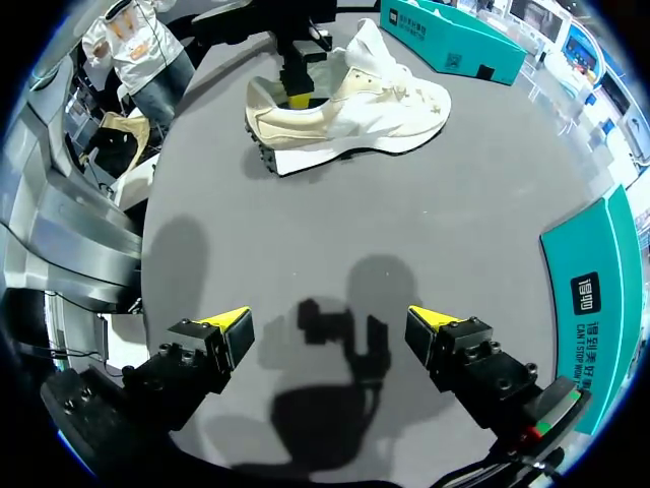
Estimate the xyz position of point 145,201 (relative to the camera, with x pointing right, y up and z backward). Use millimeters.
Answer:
(-657, 115, -555)

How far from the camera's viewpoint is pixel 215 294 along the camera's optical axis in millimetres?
224

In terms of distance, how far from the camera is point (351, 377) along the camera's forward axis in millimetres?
186

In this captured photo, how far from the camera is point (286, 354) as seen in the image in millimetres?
199

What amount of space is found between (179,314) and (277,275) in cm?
15.3

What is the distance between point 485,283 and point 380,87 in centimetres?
25.3

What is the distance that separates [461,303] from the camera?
20.1 cm

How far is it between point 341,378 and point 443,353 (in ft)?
0.528

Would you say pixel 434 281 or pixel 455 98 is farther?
pixel 455 98

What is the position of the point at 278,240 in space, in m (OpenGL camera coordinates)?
(-0.058, -0.007, -0.240)

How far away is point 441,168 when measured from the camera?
0.256m

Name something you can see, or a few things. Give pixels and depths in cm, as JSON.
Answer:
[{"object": "shoe", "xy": [345, 117], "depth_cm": 20.3}]

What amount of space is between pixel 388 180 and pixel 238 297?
22.7cm

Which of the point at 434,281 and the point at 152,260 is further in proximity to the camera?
the point at 152,260

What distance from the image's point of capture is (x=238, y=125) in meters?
0.310

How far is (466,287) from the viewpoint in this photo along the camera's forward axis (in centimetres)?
20.6

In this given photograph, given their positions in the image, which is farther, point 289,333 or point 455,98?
point 455,98

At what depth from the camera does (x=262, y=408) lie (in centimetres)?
17.6
